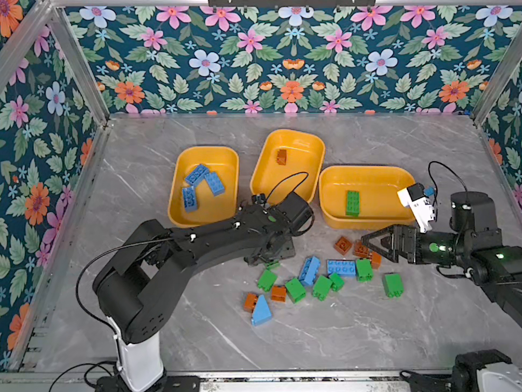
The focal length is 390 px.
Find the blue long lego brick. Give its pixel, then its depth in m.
(201, 170), 1.064 m
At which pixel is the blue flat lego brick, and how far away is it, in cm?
(345, 266), 89.8 cm
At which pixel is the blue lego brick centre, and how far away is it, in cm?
(310, 265), 89.4 cm
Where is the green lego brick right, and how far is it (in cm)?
(394, 284), 89.1 cm
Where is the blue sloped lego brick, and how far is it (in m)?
(261, 314), 0.830 m
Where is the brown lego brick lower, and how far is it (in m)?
(279, 293), 0.875 m
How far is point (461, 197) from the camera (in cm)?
65.6
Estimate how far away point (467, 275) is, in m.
0.591
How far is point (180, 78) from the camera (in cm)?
115.0
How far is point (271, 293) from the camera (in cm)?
86.9
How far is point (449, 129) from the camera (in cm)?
119.3
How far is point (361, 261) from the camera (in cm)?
90.3
